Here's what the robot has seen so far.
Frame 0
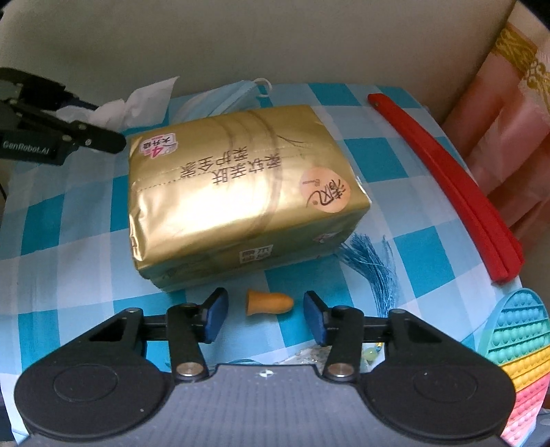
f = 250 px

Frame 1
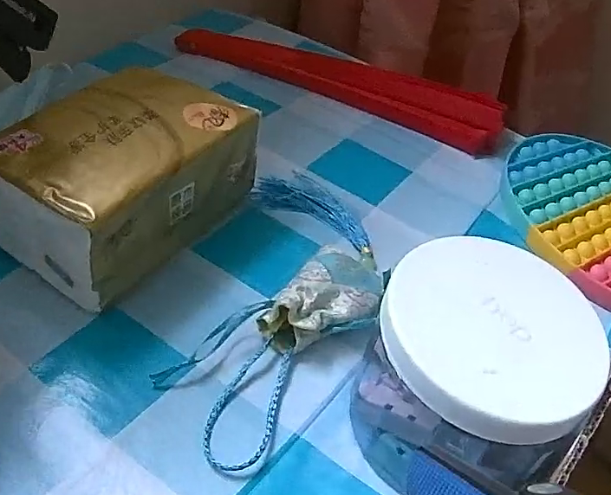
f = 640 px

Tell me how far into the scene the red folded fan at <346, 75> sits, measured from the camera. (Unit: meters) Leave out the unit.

0.514

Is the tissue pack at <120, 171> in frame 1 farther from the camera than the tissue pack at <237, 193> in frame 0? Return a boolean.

True

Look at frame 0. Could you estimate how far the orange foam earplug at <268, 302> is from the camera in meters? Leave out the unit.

0.158

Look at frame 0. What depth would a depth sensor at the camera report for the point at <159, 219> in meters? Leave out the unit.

0.122

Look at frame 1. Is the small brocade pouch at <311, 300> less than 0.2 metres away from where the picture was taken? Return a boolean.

False

